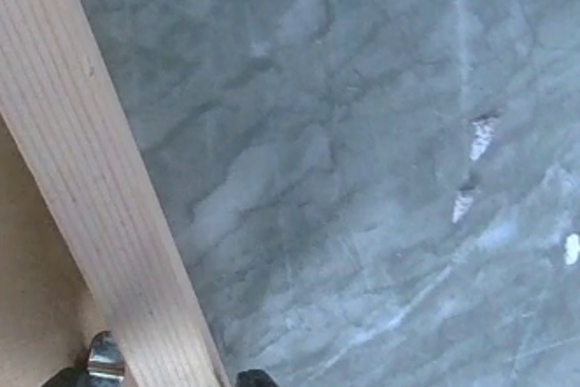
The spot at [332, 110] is 0.0 cm above the table.
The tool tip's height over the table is 1.5 cm.
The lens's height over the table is 12.4 cm.
